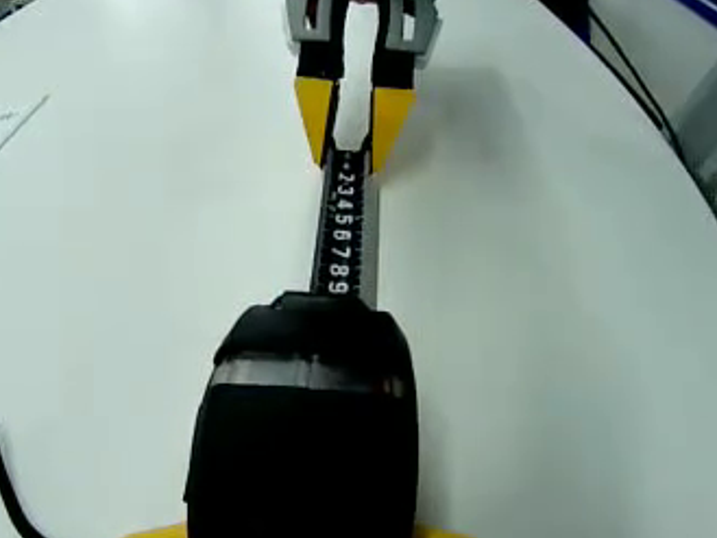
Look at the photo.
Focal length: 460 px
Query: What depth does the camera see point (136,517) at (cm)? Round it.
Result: 14 cm
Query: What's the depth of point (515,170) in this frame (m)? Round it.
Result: 0.28 m
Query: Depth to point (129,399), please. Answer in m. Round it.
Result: 0.17 m
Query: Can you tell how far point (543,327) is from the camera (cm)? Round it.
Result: 20 cm
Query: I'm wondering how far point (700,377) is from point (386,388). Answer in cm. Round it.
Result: 20 cm
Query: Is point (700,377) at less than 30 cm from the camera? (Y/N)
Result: Y
